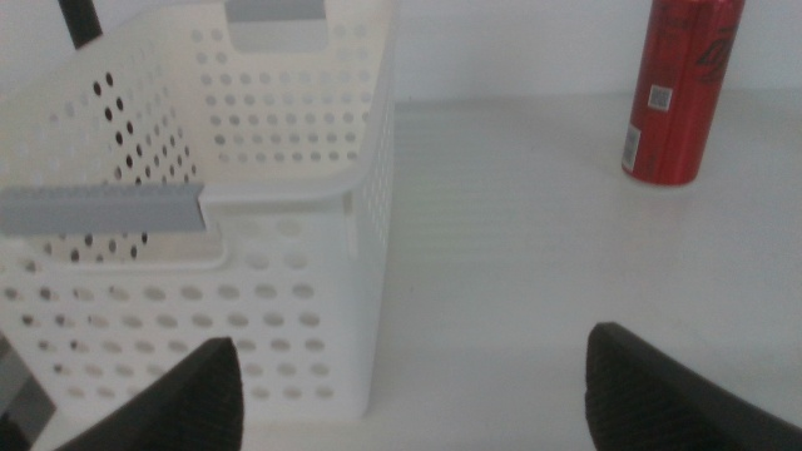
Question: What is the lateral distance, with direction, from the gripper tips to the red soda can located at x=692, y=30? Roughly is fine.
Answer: Close to 7 inches to the right.

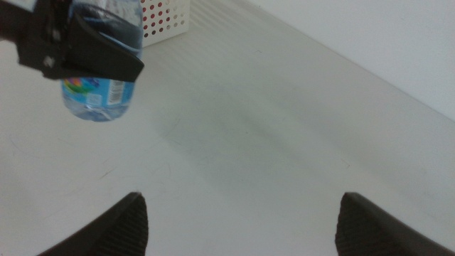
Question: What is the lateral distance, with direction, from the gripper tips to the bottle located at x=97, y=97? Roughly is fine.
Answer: Close to 5 inches to the left.

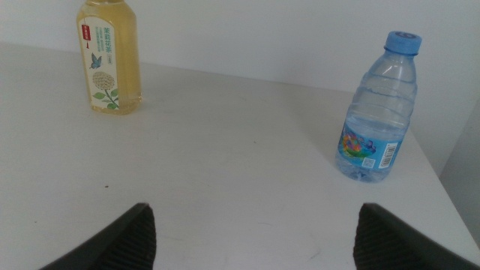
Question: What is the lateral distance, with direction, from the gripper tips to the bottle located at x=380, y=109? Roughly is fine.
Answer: Close to 5 inches to the right.

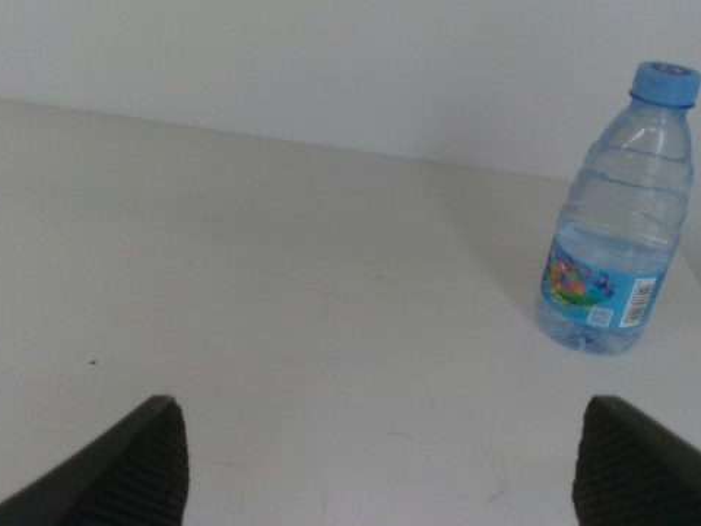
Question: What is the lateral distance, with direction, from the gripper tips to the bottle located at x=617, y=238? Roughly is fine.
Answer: Close to 5 inches to the right.

